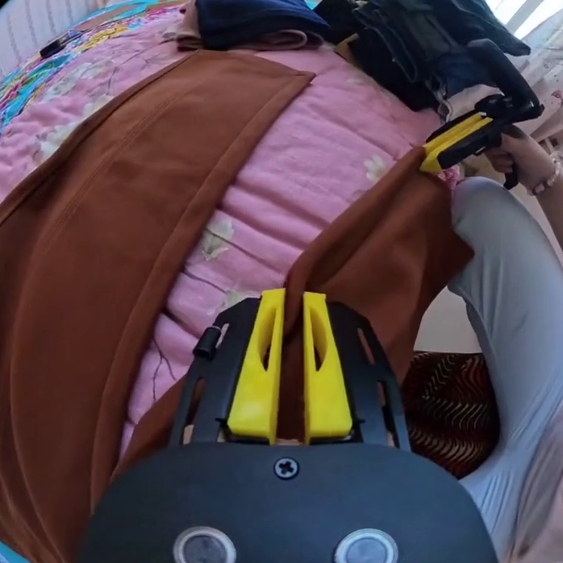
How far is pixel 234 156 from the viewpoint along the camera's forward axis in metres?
0.211

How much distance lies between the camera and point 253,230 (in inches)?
7.82

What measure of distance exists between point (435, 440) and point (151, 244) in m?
0.526

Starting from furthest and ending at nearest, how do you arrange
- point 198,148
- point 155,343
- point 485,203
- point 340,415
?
point 485,203, point 198,148, point 155,343, point 340,415

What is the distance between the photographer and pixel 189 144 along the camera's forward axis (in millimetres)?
209

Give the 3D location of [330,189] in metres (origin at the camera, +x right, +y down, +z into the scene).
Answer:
(0.049, -0.094, 0.219)

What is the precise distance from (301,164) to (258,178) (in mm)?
50

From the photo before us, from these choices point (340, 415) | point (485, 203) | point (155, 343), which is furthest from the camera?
point (485, 203)

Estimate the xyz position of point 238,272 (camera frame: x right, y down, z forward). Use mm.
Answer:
(-36, -8, 188)

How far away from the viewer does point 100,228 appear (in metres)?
0.176

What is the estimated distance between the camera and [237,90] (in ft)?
0.783

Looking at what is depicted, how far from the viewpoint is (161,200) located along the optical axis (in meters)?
0.192

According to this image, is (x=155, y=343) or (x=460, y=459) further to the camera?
(x=460, y=459)

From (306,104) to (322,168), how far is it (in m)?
0.122

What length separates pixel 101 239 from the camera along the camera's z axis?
0.174 m

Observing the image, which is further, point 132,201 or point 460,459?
point 460,459

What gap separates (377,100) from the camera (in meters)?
0.287

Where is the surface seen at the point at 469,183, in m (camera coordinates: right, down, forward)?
(0.341, -0.185, 0.304)

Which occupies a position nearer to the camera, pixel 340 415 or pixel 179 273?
pixel 340 415

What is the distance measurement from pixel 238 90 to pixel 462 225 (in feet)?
1.275

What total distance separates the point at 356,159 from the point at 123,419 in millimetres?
357

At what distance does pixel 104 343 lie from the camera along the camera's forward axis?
0.156m

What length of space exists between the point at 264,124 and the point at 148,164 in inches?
5.33
